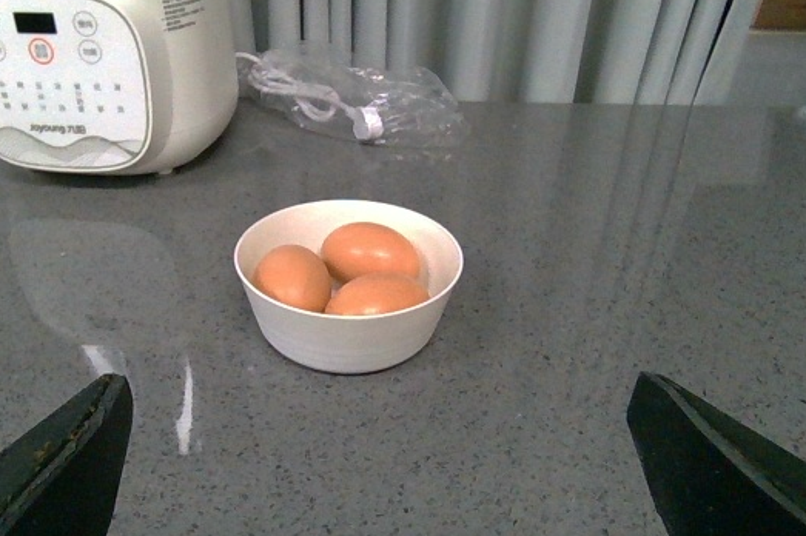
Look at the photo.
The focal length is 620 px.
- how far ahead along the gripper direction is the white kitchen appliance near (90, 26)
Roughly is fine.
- Around 37 centimeters to go.
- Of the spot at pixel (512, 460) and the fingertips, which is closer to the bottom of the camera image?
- The spot at pixel (512, 460) is nearer the bottom of the camera image than the fingertips.
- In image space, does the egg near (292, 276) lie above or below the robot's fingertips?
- In the camera image, the egg near (292, 276) is above the robot's fingertips.
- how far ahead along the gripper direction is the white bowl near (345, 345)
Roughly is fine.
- Around 15 centimeters to go.
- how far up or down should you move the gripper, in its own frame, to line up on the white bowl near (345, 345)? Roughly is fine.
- Go 11 centimeters down.
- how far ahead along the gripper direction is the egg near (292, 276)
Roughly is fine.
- Around 19 centimeters to go.
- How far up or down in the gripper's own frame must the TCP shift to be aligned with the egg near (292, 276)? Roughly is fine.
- The gripper should go 10 centimeters down.
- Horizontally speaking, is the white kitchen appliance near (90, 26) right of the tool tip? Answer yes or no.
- No
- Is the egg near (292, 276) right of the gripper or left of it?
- Easy: left.
